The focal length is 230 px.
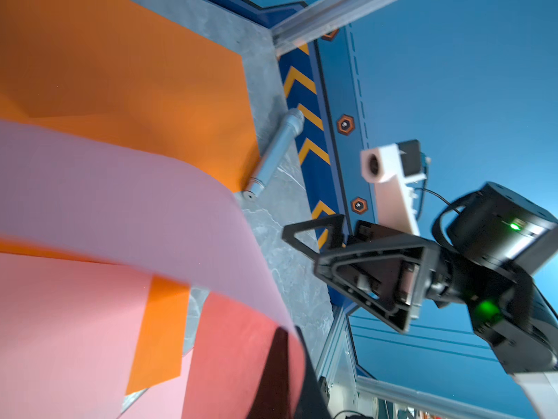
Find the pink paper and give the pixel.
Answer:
(107,203)

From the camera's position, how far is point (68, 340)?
0.640 feet

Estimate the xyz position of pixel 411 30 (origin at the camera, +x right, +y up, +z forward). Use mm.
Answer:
(261, 328, 443)

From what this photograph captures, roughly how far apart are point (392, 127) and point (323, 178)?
20.3 centimetres

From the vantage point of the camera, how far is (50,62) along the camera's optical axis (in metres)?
0.197

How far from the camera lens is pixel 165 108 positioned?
0.913ft

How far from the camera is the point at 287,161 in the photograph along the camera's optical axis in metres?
0.513

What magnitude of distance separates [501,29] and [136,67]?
572 mm

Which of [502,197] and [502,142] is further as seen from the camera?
[502,142]

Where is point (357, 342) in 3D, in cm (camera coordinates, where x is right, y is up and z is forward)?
(26.6, -41.7, 78.1)

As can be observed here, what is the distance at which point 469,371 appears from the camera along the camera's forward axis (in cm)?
61.9

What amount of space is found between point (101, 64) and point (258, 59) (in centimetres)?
29.1

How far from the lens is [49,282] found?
188 mm

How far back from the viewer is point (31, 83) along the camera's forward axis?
18.6 cm

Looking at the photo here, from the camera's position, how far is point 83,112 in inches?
8.38

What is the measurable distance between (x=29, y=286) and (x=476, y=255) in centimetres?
37.3
